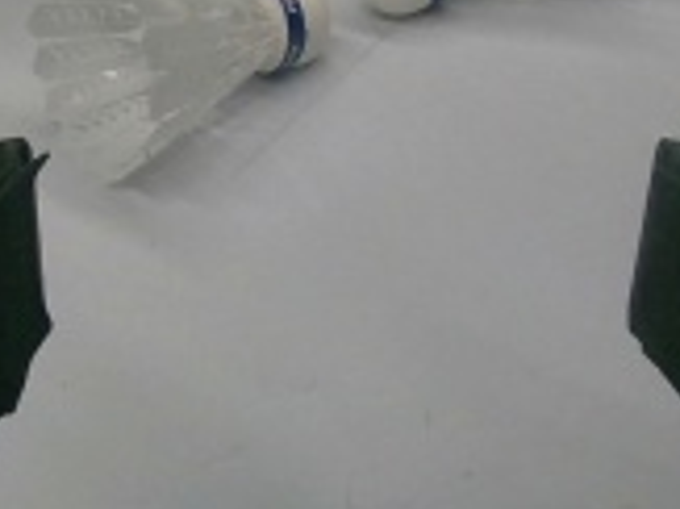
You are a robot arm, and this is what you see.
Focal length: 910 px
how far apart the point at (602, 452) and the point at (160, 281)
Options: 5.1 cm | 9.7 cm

9.7 cm

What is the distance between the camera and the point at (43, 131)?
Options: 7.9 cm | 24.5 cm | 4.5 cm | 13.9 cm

24.5 cm

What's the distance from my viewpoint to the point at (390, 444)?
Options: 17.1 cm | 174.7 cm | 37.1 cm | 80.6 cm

17.1 cm

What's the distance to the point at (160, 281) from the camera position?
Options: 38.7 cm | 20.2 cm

20.2 cm

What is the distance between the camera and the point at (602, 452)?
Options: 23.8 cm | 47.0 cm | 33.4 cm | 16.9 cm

16.9 cm

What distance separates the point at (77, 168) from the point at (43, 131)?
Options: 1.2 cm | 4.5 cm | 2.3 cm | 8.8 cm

2.3 cm

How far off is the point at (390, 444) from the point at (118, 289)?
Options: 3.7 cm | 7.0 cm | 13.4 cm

7.0 cm

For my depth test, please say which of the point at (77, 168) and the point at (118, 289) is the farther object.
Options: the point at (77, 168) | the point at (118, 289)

the point at (77, 168)

